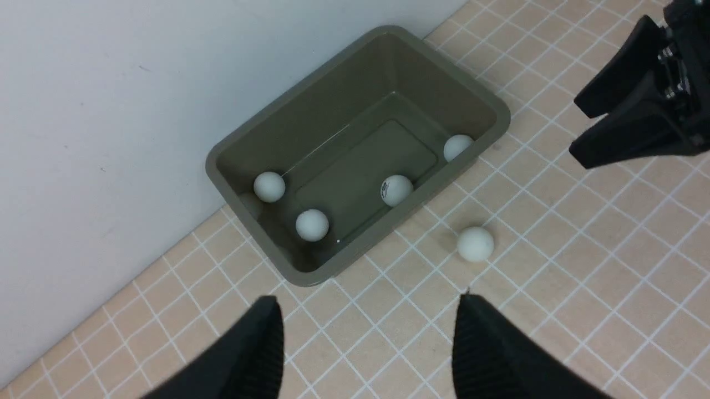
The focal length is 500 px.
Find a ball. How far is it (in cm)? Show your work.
Location: (474, 245)
Edges: (457, 244), (493, 244)
Size in the image = 493 - 457 = 36 px
Actual size ≈ 3.8 cm
Depth = focal length * actual size / size in the image = 500 * 3.8 / 36 = 52.8 cm
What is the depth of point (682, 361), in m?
0.479
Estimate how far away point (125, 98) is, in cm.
49.0
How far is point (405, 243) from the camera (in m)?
0.594
